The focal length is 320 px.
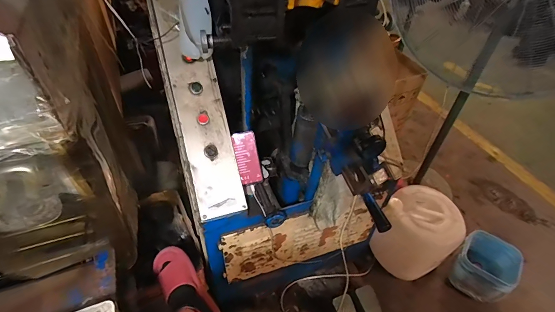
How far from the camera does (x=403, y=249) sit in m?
1.332

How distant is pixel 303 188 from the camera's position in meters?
1.021

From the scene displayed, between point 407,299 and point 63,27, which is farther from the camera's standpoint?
point 407,299

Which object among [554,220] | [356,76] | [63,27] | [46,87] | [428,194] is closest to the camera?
[46,87]

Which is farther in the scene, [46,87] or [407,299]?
[407,299]

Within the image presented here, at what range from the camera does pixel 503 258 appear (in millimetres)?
1381

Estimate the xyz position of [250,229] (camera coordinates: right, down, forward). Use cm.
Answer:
(-7.7, 21.2, 90.8)

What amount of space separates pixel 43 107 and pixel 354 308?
121.7 centimetres

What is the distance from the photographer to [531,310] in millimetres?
1387

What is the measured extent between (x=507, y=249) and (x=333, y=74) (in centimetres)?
115.4

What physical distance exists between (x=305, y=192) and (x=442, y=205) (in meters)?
0.667

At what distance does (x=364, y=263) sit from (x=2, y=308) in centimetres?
125.3

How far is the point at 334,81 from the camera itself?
3.080 feet

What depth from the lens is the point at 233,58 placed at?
32.72 inches

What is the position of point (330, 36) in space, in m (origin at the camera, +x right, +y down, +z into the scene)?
(0.143, -0.324, 0.852)

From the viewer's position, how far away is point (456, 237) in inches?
50.86

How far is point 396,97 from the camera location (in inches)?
51.82

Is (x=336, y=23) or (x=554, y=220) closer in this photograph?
(x=336, y=23)

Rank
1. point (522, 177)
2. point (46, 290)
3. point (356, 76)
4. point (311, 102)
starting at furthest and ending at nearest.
point (522, 177)
point (311, 102)
point (356, 76)
point (46, 290)

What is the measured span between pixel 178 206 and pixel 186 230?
114 millimetres

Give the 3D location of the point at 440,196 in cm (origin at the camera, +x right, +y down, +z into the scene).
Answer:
(68.7, 17.0, 133.1)

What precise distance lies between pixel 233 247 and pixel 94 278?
0.380m

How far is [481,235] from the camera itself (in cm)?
140.1
